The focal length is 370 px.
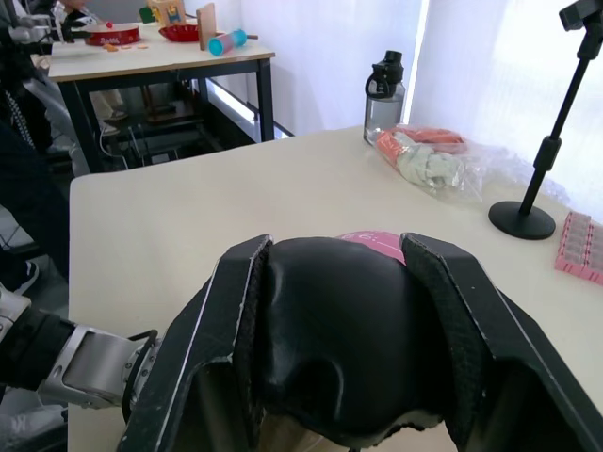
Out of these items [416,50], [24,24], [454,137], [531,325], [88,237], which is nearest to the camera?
[531,325]

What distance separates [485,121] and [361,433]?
927 millimetres

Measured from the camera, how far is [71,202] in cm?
69.6

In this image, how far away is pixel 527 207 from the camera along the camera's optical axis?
618 mm

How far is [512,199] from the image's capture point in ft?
2.278

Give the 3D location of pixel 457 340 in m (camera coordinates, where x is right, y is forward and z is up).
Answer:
(0.027, 0.064, -0.021)

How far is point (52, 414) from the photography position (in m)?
0.992

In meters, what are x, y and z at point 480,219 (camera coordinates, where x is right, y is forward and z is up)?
(0.312, 0.644, 0.003)

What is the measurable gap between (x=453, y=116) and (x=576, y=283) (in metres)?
0.537

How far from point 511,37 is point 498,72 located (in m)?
0.071

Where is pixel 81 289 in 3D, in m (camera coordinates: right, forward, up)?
(-0.313, 0.510, -0.096)

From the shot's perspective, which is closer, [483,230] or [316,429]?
[316,429]

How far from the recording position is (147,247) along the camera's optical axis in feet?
1.927

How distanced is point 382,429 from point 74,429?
0.418m

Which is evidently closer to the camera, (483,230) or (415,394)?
(415,394)

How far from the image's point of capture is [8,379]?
28.8cm

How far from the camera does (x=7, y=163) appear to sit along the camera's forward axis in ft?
3.672

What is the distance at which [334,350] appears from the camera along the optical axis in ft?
0.209

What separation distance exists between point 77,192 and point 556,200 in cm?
94.0

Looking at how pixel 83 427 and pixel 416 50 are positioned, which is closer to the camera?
pixel 83 427

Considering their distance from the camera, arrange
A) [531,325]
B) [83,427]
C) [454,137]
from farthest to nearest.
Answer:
[454,137], [83,427], [531,325]

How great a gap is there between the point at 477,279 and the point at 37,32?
194.1 cm

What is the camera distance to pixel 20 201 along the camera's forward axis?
117.8cm
